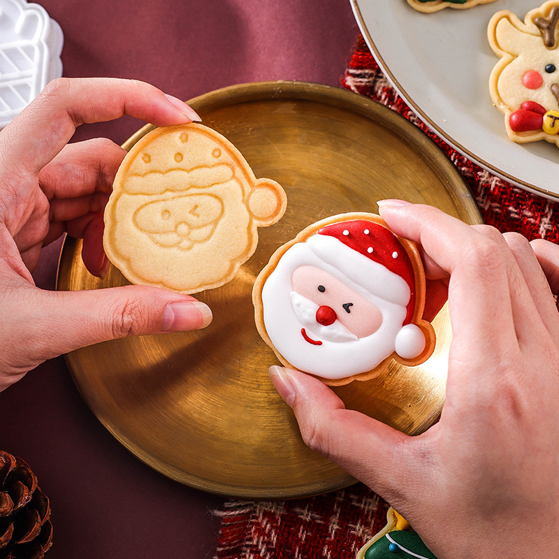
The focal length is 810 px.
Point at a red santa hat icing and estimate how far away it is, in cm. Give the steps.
Pixel: (374, 270)
Endpoints: (337, 223), (424, 348)
Span in pixels = sqrt((424 - 337)^2 + (348 - 223)^2) = 152 px
True span: about 5.5 cm
Distance from the camera = focal length * true span / span in pixels = 810 * 5.5 / 152 = 29.3 cm
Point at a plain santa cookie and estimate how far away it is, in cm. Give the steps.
Pixel: (186, 210)
Endpoints: (109, 258), (251, 170)
Span in pixels = sqrt((251 - 109)^2 + (258 - 170)^2) = 167 px
True span: about 6.4 cm
Distance from the camera = focal length * true span / span in pixels = 810 * 6.4 / 167 = 31.0 cm
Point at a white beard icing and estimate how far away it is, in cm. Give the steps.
Pixel: (328, 350)
Endpoints: (263, 286), (386, 357)
Span in pixels = sqrt((386 - 263)^2 + (357 - 286)^2) = 142 px
True span: about 5.3 cm
Distance from the camera = focal length * true span / span in pixels = 810 * 5.3 / 142 = 30.2 cm
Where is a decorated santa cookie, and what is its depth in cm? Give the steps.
Pixel: (344, 300)
Endpoints: (252, 297), (423, 302)
Span in pixels = sqrt((423 - 252)^2 + (302 - 297)^2) = 171 px
True span: about 6.2 cm
Distance from the camera = focal length * true span / span in pixels = 810 * 6.2 / 171 = 29.4 cm
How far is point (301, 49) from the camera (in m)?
0.374
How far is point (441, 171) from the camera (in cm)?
33.0
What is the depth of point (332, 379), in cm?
30.6
